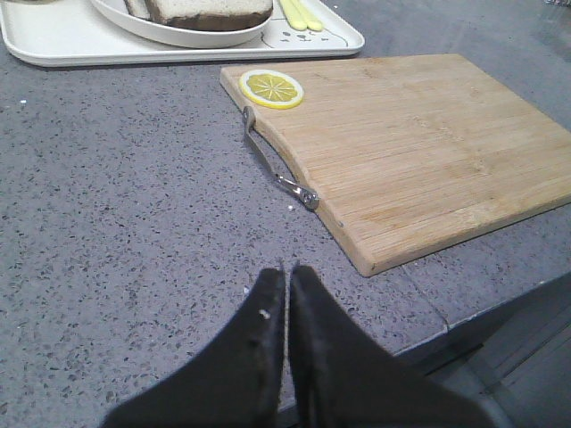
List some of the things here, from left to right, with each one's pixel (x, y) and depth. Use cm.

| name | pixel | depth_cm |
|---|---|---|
| white tray | [46, 33] | 40.4 |
| white plate | [128, 19] | 40.4 |
| lemon slice | [269, 88] | 38.6 |
| metal handle | [309, 197] | 30.6 |
| yellow-green utensil | [312, 22] | 55.5 |
| wooden cutting board | [406, 159] | 36.0 |

